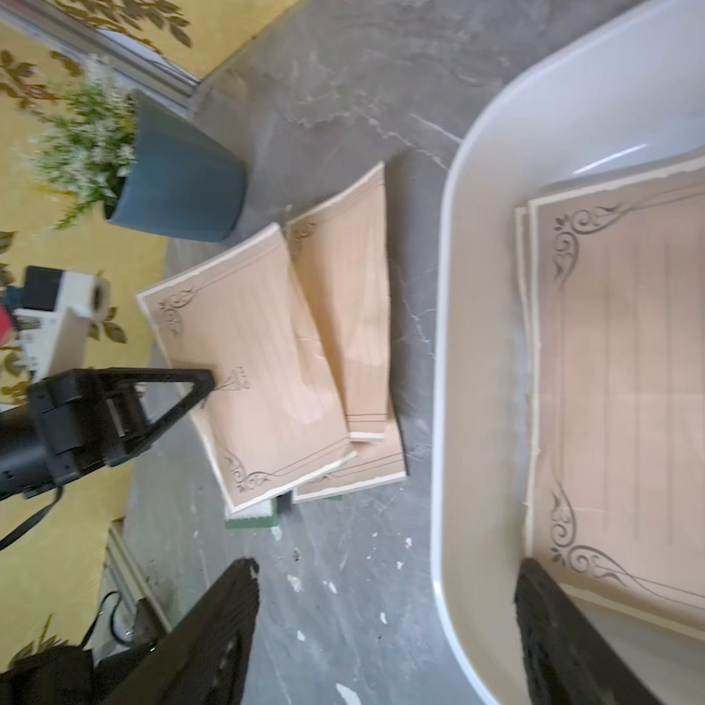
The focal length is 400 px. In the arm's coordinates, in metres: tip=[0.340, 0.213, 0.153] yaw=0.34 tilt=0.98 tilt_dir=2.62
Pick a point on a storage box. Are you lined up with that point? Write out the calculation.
Storage box: at (446, 366)
Going straight down, the gripper lands at: (578, 515)
Error right in the image ≈ -0.030 m
Error up in the image ≈ 0.064 m
Image right, in the arm's axes = (cos(yaw), sin(yaw)) = (cos(0.34), sin(0.34)) = (0.943, 0.333)
Image up, in the arm's axes = (-sin(yaw), cos(yaw)) = (-0.333, 0.943)
Move = error right · image right + error up · image up = -0.030 · (0.943, 0.333) + 0.064 · (-0.333, 0.943) = (-0.050, 0.050) m
Goal = tip + move = (0.340, 0.213) + (-0.050, 0.050) = (0.290, 0.263) m
Length of the move = √((-0.050)² + 0.050²) = 0.071 m
Lined up (within 0.02 m)? 0.071 ≥ 0.02, so no
